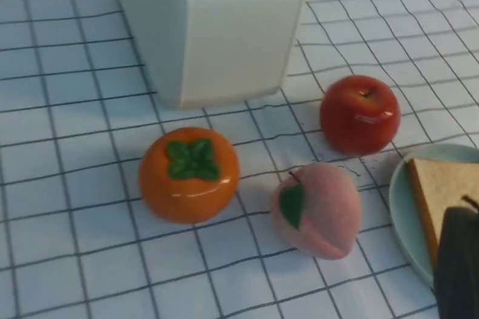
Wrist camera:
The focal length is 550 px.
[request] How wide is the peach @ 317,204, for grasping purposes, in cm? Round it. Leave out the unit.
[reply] 8
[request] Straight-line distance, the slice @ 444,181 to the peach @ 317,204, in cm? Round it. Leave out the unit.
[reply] 17
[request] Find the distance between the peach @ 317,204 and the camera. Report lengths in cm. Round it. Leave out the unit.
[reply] 44
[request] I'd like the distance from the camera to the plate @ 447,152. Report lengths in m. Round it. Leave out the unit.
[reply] 0.60
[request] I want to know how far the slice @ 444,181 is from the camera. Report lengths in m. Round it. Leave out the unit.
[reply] 0.54
